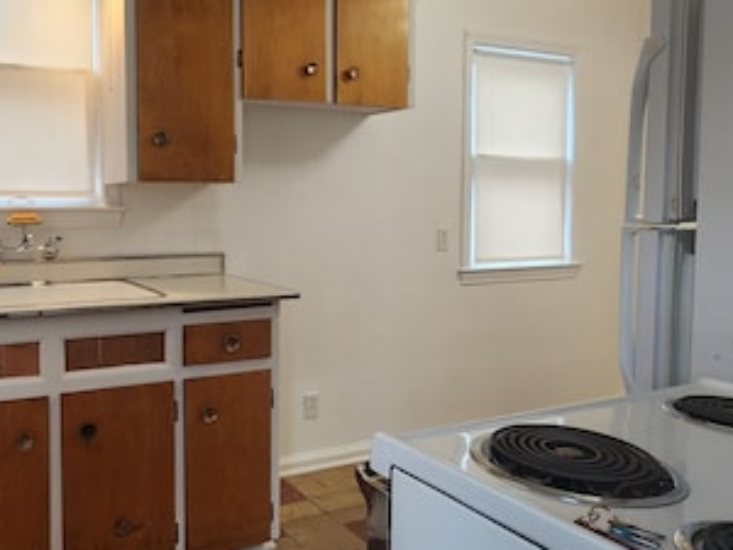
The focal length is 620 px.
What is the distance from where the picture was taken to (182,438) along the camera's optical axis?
1.96 m

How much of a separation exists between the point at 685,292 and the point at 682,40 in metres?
0.58

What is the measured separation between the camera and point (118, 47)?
204cm

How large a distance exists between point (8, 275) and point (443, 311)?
213 centimetres

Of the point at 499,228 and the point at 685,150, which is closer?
the point at 685,150

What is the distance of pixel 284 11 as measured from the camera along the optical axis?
234 centimetres

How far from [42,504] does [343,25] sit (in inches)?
80.6

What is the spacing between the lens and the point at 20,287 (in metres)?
2.04

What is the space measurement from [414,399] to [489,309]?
2.11ft

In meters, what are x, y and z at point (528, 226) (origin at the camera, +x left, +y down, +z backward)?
(-0.82, -0.28, -3.73)

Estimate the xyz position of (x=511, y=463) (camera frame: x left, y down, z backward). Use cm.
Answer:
(-17, 24, -91)

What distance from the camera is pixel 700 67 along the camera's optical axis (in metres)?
1.61

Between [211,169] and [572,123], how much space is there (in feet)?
7.72

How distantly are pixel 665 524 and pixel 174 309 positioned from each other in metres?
1.45

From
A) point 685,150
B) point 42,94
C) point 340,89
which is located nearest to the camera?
point 685,150

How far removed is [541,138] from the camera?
3.73m

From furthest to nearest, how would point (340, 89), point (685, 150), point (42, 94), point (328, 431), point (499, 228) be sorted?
point (499, 228) > point (328, 431) > point (340, 89) > point (42, 94) > point (685, 150)

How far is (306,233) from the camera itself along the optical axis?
2868mm

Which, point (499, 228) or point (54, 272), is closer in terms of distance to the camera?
point (54, 272)

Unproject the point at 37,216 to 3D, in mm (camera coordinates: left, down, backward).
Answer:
(1211, -215, -2084)

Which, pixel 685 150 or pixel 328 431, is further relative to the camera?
pixel 328 431

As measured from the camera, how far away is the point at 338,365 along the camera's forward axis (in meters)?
3.02

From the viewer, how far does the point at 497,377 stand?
3.65 m
